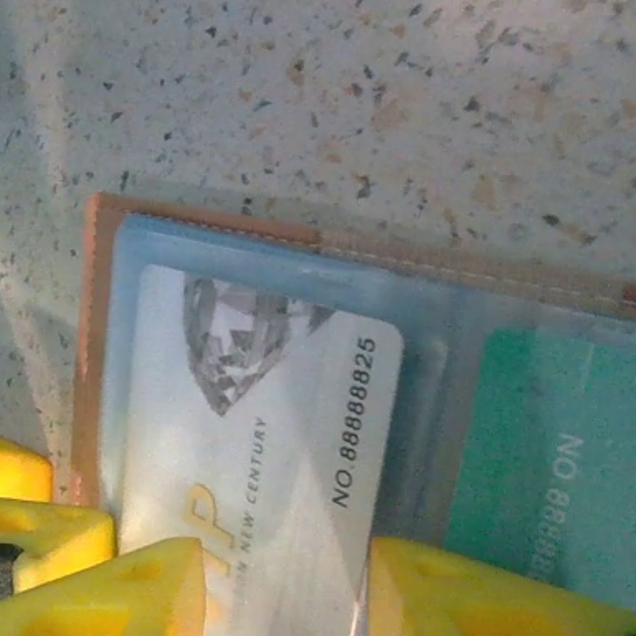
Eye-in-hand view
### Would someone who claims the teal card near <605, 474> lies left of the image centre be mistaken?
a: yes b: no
a

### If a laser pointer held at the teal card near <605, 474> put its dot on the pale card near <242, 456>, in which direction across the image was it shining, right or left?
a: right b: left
b

